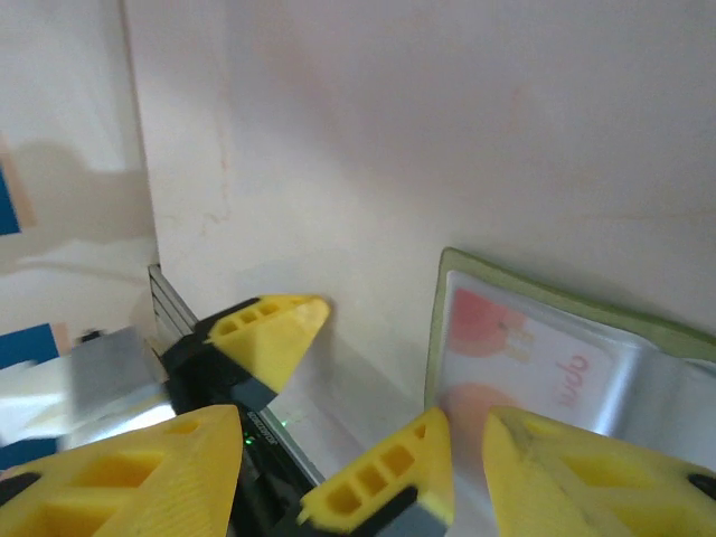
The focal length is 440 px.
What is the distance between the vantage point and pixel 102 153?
1.625 ft

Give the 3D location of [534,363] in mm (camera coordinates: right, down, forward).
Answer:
(57, 30, 141)

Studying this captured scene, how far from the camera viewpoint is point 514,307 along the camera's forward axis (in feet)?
0.47

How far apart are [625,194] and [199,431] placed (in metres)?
0.12

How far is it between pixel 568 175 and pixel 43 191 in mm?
532

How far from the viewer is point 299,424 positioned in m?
0.34

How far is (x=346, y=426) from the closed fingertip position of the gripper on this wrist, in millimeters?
198

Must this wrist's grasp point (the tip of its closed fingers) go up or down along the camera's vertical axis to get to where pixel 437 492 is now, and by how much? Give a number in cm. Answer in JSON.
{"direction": "down", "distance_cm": 4.5}

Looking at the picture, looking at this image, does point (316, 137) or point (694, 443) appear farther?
point (316, 137)

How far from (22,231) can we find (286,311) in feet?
1.34

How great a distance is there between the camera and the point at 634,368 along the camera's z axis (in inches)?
4.82

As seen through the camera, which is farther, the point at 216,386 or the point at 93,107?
the point at 93,107

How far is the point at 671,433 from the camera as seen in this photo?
0.12 meters

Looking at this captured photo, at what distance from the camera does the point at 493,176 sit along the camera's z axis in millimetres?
153

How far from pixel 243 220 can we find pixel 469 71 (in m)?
0.21

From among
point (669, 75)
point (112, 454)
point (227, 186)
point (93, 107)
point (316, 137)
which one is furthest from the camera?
point (93, 107)

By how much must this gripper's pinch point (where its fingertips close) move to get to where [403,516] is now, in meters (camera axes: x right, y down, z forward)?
(0.014, 0.047, 0.047)

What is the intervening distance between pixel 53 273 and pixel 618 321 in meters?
0.58

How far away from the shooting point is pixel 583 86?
12.4cm

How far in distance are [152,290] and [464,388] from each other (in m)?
0.54

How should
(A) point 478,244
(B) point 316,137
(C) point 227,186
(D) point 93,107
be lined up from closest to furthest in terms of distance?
(A) point 478,244 → (B) point 316,137 → (C) point 227,186 → (D) point 93,107

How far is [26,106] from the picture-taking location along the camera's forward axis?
43.5cm

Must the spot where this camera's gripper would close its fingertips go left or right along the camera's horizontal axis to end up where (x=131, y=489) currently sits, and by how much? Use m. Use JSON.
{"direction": "left", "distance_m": 0.033}

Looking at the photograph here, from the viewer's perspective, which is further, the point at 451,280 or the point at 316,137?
the point at 316,137

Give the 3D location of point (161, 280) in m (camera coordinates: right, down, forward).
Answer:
(-0.248, 0.015, 0.558)

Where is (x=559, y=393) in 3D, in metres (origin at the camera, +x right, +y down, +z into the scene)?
(0.064, 0.039, 0.137)

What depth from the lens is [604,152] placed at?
12.3 centimetres
